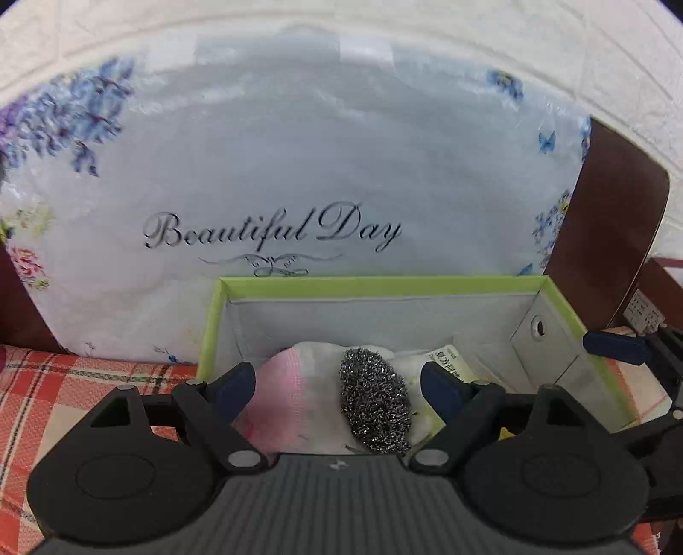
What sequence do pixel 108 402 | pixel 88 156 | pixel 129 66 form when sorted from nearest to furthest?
pixel 108 402
pixel 129 66
pixel 88 156

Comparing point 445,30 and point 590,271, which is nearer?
point 445,30

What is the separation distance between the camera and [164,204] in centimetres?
17.2

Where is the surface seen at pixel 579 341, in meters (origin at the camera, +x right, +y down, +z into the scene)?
(0.193, 0.042, 0.197)

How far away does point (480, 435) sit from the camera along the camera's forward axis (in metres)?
0.069

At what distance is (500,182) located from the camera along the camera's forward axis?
0.623 feet

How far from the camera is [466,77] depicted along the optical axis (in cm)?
14.6

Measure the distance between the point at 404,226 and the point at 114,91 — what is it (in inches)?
8.04

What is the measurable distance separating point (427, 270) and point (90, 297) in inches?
10.74

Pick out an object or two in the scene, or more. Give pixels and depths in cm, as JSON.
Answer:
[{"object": "steel wool scrubber", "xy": [375, 405], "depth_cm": 20.0}, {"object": "green-rimmed box", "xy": [383, 284], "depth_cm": 22.5}]

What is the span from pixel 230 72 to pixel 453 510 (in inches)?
7.60

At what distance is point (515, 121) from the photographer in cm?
16.3

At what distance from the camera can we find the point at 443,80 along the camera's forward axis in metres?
0.146

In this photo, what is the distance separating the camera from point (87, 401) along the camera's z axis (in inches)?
8.13

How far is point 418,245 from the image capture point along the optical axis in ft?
0.705

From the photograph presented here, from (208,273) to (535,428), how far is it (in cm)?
20.8

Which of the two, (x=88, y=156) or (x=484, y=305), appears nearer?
(x=88, y=156)

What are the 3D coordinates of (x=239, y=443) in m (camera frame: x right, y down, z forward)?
(-0.023, 0.036, 0.065)
